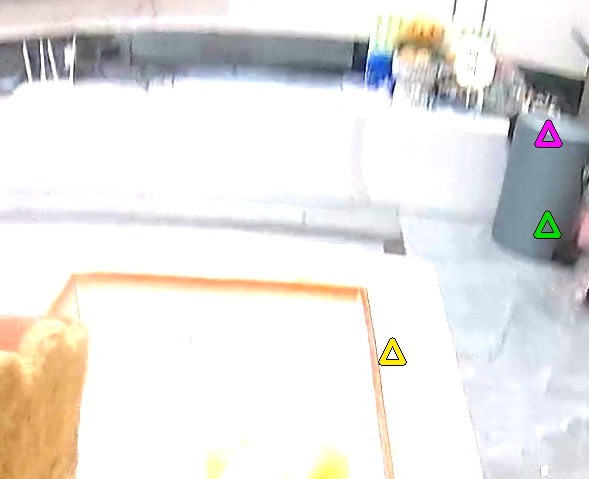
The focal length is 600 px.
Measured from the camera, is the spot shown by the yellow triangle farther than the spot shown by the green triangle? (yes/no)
No.
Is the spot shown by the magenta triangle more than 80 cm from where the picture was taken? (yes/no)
Yes.
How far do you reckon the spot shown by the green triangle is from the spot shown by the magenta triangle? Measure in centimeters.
Around 24.8 cm.
